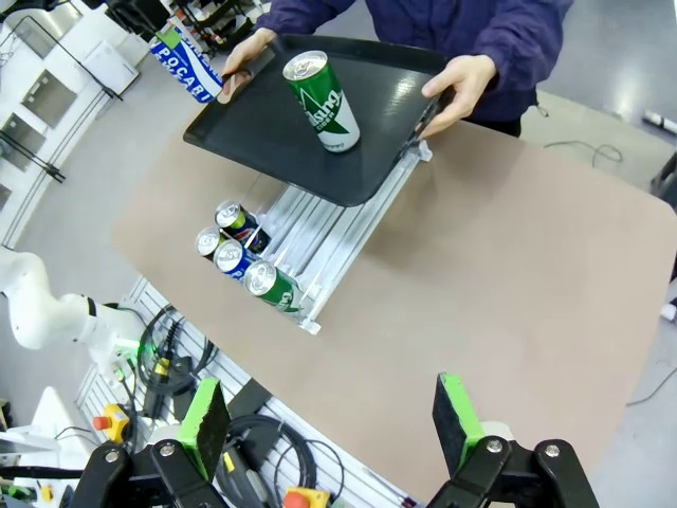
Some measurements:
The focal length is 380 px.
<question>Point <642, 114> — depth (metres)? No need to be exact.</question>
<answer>1.4 m</answer>
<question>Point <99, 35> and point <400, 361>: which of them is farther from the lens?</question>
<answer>Point <99, 35></answer>
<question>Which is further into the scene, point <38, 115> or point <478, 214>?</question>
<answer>Point <38, 115></answer>
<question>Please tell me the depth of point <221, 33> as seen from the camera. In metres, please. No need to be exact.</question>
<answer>2.6 m</answer>
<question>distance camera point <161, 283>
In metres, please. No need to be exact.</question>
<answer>0.8 m</answer>
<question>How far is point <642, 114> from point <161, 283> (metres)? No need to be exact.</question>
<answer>2.1 m</answer>
